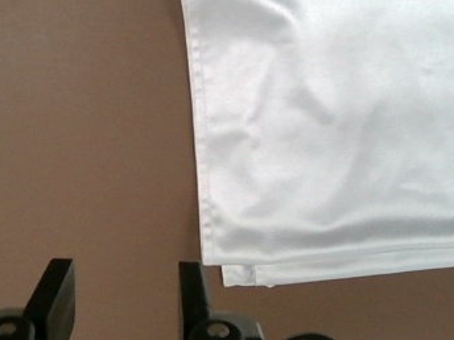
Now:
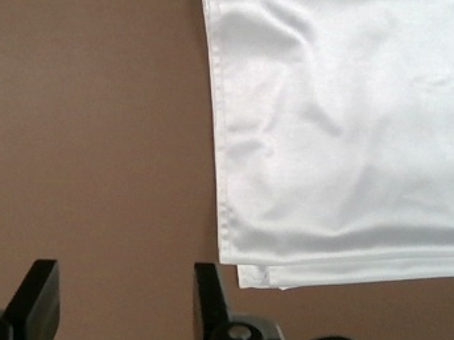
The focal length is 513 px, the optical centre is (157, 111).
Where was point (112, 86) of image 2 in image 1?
[79, 74]
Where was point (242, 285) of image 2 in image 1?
[226, 283]
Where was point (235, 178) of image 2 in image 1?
[218, 173]
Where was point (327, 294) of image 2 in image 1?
[317, 289]
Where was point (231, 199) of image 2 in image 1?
[214, 195]
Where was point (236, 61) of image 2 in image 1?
[217, 43]
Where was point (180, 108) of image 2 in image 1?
[155, 97]
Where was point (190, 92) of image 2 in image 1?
[166, 80]
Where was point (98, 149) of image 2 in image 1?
[66, 145]
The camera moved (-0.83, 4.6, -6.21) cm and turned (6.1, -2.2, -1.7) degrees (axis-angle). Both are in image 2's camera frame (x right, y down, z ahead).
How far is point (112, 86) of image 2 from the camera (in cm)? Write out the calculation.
In image 1: (79, 74)
Lens distortion: small
Corrected for the turn = (79, 74) rotated by (-6.1, 2.2, 1.7) degrees = (100, 127)
Parallax in y = 127 - 86 = 41 px
Pixels from centre = 127 - 111 = 16 px
Depth = (focal length * move down - pixels from centre * move ahead) / parallax = (513 * 4.6 - 16 * (-6.21)) / 41 = (2359.8 - (-99.36)) / 41 = 2459.16 / 41 = 60.0 cm
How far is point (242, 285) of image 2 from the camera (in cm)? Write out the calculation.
In image 1: (226, 283)
Lens distortion: small
Corrected for the turn = (226, 283) rotated by (-6.1, 2.2, 1.7) degrees = (243, 350)
Parallax in y = 350 - 285 = 65 px
Pixels from centre = 350 - 111 = 239 px
Depth = (focal length * move down - pixels from centre * move ahead) / parallax = (513 * 4.6 - 239 * (-6.21)) / 65 = (2359.8 - (-1484.19)) / 65 = 3843.99 / 65 = 59.1 cm
